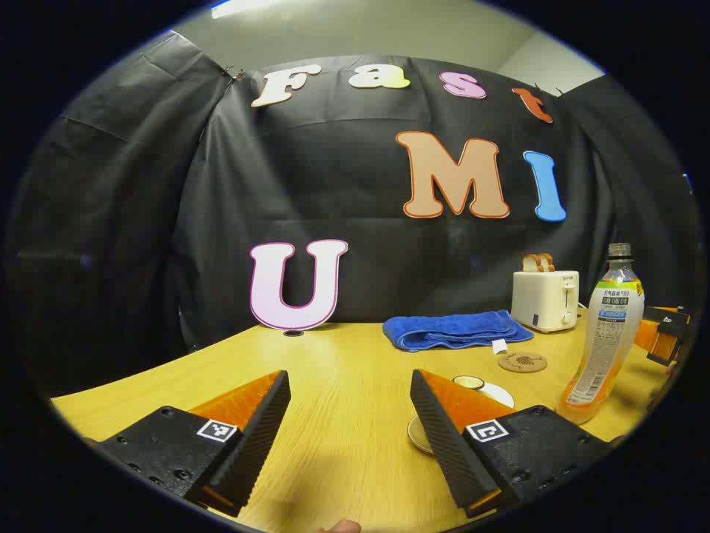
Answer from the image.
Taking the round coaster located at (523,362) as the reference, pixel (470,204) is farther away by 14.4 in.
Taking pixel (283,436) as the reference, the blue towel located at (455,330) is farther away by 12.1 in.
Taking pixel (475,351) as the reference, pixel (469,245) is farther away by 11.0 in.
